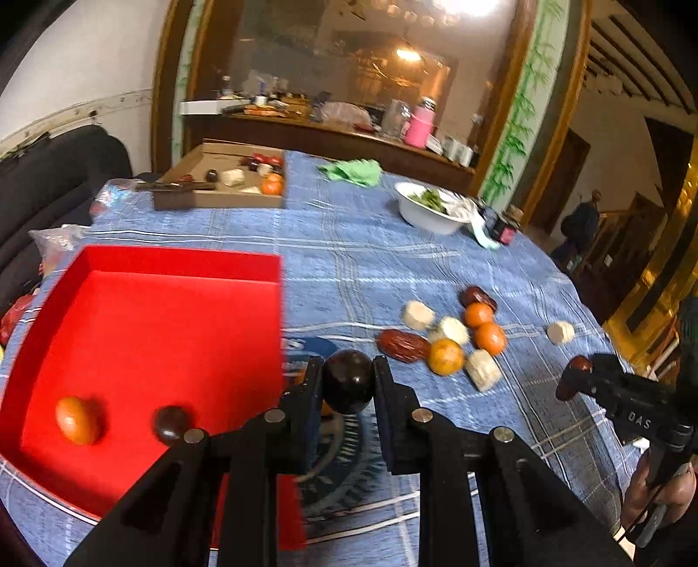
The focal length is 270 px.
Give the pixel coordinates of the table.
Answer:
[371,262]

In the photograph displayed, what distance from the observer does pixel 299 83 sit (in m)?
0.85

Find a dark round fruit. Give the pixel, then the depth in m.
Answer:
[347,380], 0.107 m

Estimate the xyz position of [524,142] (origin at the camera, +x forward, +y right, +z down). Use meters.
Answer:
(0.791, 0.721, -0.621)

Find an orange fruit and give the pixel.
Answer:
[76, 420]

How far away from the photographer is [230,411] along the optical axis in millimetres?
155

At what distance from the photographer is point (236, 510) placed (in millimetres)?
41

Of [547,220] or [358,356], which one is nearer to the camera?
[358,356]

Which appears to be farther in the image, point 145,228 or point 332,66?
point 332,66

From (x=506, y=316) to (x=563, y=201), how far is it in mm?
5077

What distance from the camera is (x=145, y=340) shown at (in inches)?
6.69

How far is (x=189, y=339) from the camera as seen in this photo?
187 mm

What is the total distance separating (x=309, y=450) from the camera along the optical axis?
6.9cm

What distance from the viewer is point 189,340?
7.30 inches

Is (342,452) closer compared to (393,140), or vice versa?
(342,452)

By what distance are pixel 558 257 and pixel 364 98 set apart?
2836 mm

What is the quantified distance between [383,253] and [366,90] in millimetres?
886

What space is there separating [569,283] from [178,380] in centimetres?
66.9

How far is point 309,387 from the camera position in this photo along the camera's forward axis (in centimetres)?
9.3

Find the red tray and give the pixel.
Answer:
[144,332]

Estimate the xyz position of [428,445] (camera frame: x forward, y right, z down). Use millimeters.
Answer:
(66, 23, 44)
